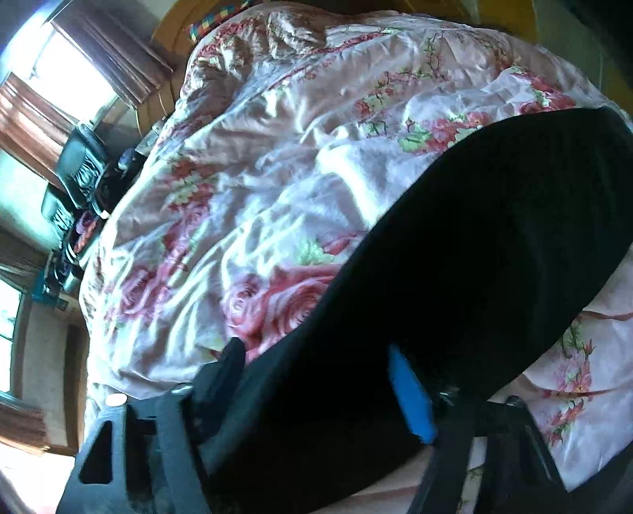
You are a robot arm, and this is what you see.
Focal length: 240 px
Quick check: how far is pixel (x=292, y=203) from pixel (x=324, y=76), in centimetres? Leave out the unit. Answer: 21.8
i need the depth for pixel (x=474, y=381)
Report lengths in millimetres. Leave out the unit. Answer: 112
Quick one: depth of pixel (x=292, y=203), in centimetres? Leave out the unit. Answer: 24.3
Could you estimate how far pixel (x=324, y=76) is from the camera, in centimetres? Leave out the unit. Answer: 26.5
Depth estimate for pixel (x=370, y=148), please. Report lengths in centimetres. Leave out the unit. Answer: 22.8
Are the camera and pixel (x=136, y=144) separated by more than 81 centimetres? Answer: Yes.
